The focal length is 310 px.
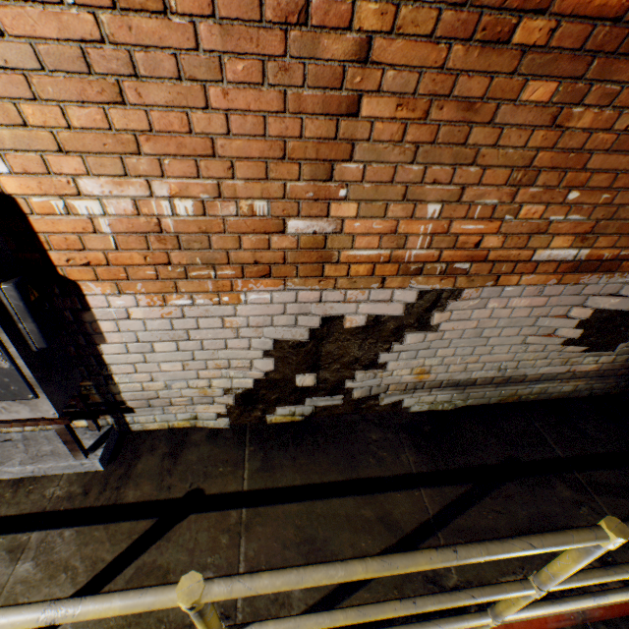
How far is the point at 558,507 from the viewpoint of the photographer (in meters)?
2.21

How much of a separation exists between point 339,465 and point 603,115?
2.54 m

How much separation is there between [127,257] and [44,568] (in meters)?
1.84

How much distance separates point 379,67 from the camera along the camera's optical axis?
48.4 inches

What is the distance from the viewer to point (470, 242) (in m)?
1.88

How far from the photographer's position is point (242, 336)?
82.8 inches

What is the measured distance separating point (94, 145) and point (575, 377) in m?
3.88

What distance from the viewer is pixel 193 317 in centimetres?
197

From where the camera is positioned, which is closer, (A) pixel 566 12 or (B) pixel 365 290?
(A) pixel 566 12

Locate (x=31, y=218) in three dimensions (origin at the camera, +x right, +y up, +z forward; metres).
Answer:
(-1.34, 0.46, 1.49)

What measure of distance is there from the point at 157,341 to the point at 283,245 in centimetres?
106

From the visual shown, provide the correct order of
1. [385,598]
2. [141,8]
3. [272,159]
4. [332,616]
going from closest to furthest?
[141,8], [332,616], [272,159], [385,598]

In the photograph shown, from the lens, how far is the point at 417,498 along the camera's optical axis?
2.21 m

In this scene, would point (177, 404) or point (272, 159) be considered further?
point (177, 404)

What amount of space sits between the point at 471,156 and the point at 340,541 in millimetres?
2322

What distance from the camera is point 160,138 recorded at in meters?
1.33

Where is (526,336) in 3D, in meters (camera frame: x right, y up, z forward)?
(1.66, -0.17, 2.46)

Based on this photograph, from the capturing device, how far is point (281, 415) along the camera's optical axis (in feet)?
8.57

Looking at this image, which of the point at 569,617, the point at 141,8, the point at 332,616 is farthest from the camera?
the point at 569,617

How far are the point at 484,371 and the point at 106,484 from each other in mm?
2992

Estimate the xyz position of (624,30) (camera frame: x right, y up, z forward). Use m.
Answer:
(1.20, 1.09, 1.21)

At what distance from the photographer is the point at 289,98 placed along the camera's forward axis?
1281 millimetres

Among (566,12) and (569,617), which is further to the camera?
(569,617)
